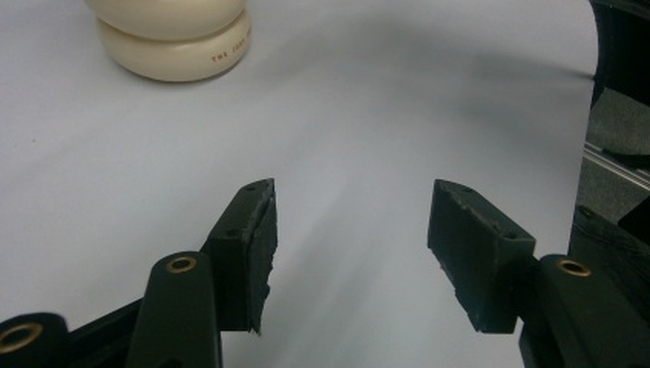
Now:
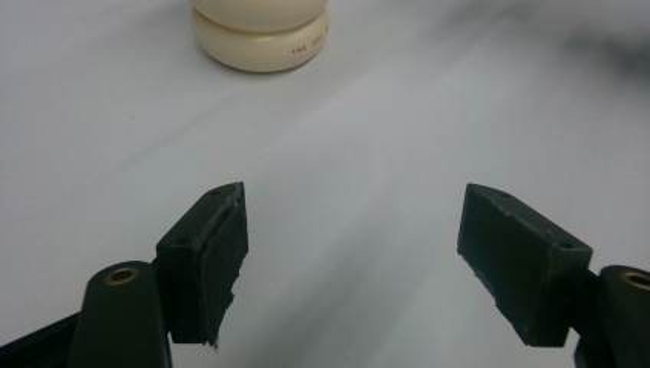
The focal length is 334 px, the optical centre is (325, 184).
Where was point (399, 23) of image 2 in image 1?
[324, 23]
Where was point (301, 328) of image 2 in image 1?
[240, 345]
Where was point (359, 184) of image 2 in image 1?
[292, 190]
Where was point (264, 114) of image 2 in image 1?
[189, 125]
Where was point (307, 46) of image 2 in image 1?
[228, 52]
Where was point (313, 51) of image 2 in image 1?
[235, 57]
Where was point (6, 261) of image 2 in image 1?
out of view
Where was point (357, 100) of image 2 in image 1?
[286, 104]
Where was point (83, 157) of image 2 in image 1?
out of view
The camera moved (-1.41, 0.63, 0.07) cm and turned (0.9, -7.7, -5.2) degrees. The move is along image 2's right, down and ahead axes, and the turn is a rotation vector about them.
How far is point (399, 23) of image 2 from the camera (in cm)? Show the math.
Match in image 1: (324, 23)
Lens distortion: small
Without the rotation = (324, 23) rotated by (-0.9, 7.7, 5.2) degrees = (383, 30)
Shift in x = 383 - 399 = -16 px
Pixels from centre = 383 - 325 = 58 px
Depth = (focal length * move right - pixels from centre * move ahead) / shift = (334 * (-1.41) - 58 * 0.07) / (-16) = (-470.94 - 4.06) / (-16) = -475 / (-16) = 29.7 cm
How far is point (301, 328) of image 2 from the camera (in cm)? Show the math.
Match in image 1: (240, 345)
Lens distortion: small
Without the rotation = (240, 345) rotated by (-0.9, 7.7, 5.2) degrees = (272, 341)
Shift in x = 272 - 301 = -29 px
Pixels from centre = 272 - 325 = -53 px
Depth = (focal length * move right - pixels from centre * move ahead) / shift = (334 * (-1.41) - (-53) * 0.07) / (-29) = (-470.94 - (-3.71)) / (-29) = -467.23 / (-29) = 16.1 cm
